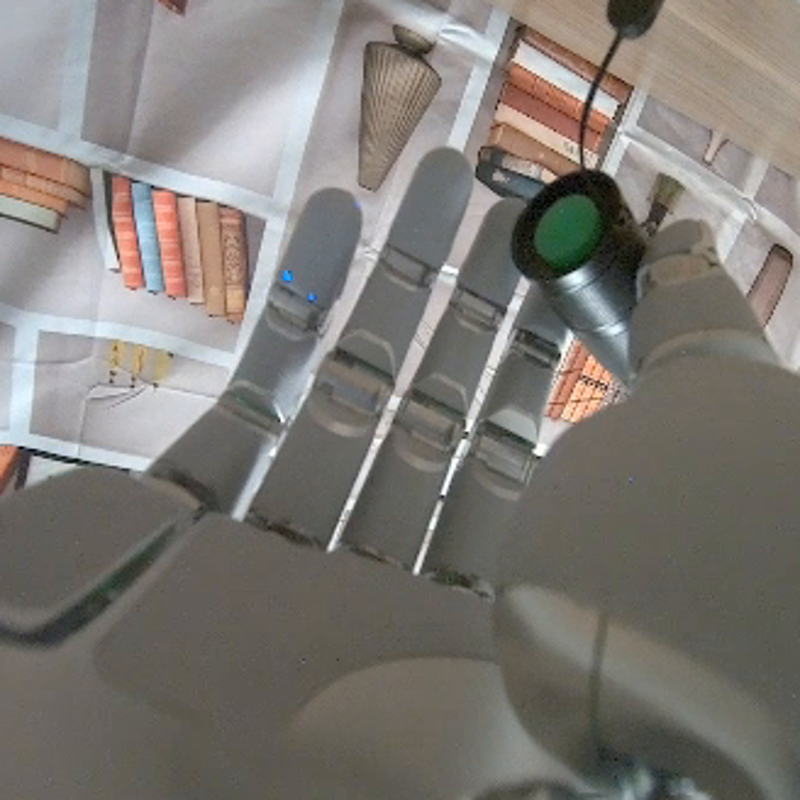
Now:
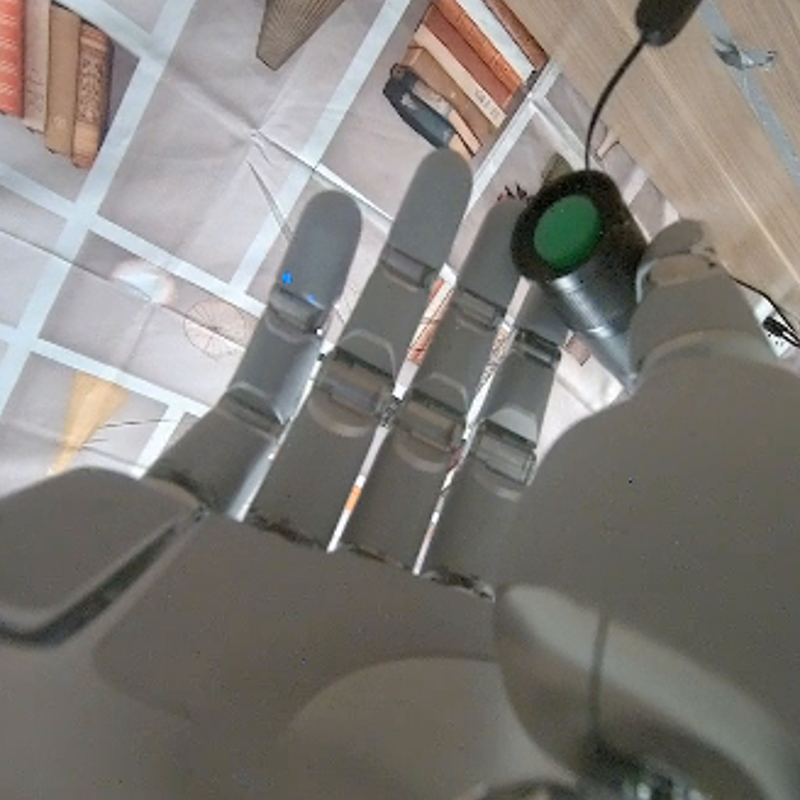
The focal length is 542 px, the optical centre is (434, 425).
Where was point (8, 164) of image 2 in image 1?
[181, 336]
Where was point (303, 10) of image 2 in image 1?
[391, 132]
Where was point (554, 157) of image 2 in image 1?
[659, 178]
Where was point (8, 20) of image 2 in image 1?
[167, 225]
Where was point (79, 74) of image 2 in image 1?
[223, 248]
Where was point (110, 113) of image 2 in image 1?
[251, 271]
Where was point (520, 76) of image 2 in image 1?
[607, 115]
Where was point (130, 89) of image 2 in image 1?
[262, 247]
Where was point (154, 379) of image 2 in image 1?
hidden
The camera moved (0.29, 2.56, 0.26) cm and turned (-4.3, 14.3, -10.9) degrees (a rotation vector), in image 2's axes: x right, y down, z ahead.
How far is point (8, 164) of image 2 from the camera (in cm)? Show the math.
Same point in image 1: (181, 336)
Lens distortion: small, but non-square pixels can throw off triangulation
Depth by eye ≈ 48.5 cm
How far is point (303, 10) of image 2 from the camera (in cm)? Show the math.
Same point in image 1: (391, 132)
Lens distortion: small, but non-square pixels can throw off triangulation
Depth by eye ≈ 49.8 cm
